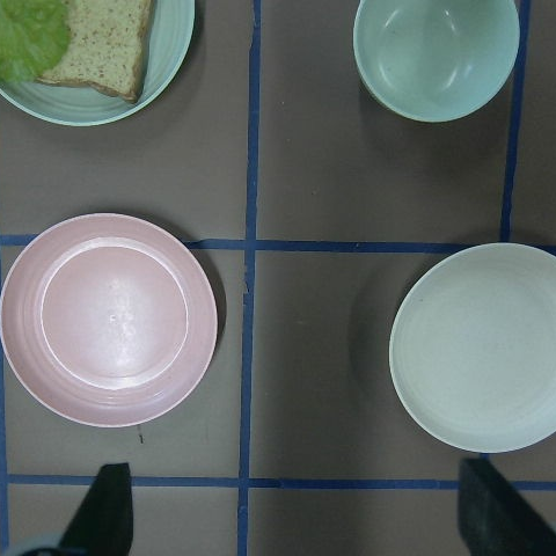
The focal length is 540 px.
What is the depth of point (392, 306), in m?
0.521
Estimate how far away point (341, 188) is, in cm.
50.6
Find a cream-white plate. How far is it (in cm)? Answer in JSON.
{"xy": [495, 352], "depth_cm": 52.0}
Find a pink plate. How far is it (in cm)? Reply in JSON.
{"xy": [109, 306], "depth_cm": 51.5}
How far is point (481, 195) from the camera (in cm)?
50.8
